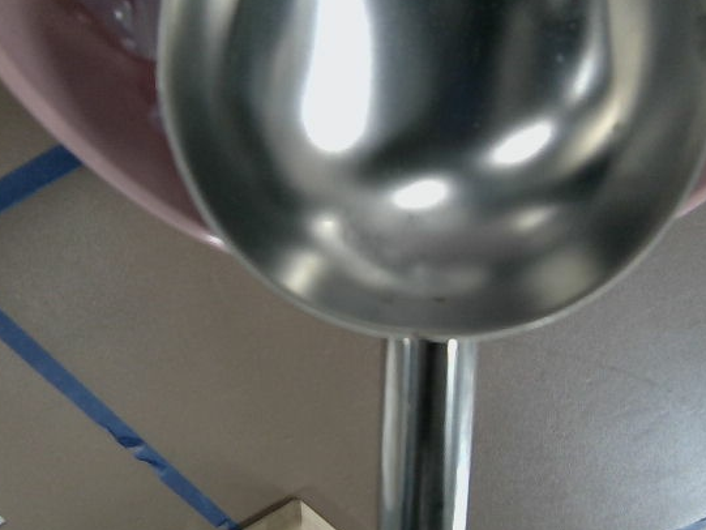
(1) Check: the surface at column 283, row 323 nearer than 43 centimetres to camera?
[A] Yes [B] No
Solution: A
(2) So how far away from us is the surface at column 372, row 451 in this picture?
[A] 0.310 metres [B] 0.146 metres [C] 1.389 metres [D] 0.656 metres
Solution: A
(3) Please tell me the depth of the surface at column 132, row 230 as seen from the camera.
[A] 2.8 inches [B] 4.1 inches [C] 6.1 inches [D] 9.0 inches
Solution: D
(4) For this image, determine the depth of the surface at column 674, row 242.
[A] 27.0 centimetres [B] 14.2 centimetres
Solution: A
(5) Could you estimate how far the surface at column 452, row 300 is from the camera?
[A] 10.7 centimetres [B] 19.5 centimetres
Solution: A
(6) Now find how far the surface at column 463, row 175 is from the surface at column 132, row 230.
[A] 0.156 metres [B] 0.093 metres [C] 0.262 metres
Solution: A
